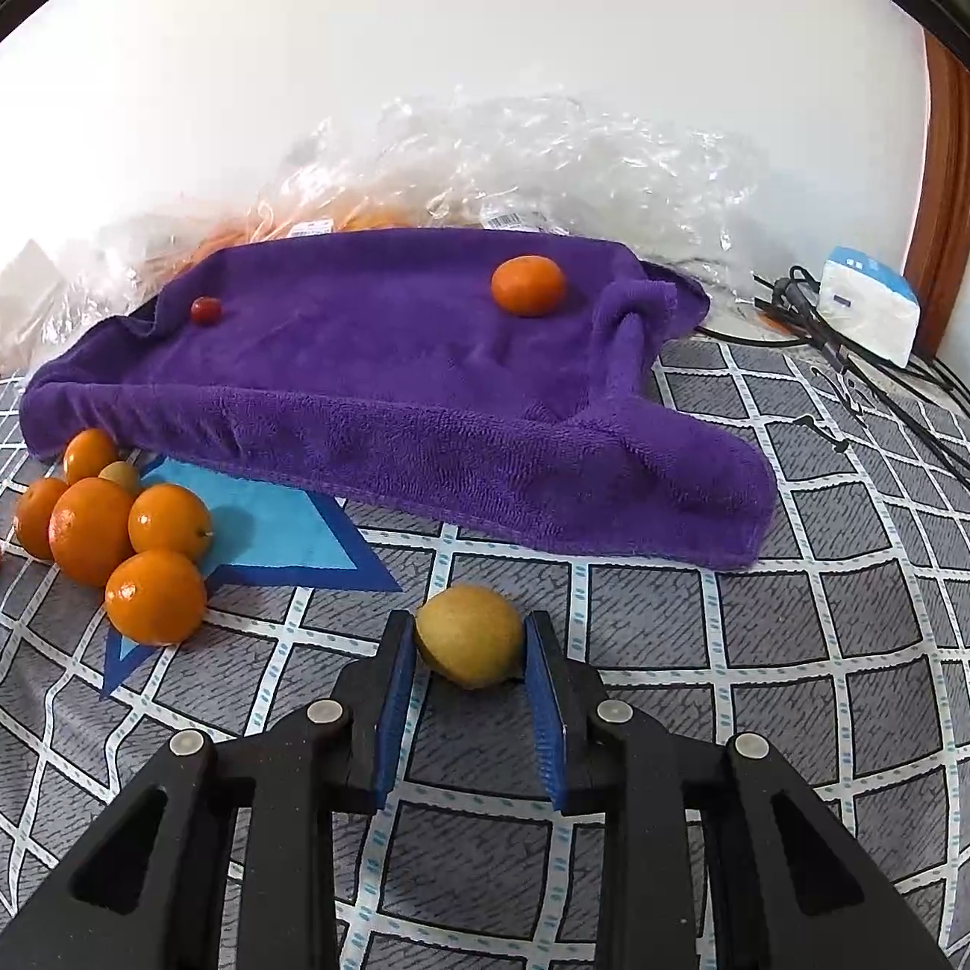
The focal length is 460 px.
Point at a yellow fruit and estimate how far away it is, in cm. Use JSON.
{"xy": [469, 631], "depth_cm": 10.5}
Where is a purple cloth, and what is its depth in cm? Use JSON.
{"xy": [362, 365], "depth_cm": 21.1}
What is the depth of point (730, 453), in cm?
12.1
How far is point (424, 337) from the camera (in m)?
0.225
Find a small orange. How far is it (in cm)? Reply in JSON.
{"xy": [154, 598], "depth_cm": 11.2}
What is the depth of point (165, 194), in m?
0.384
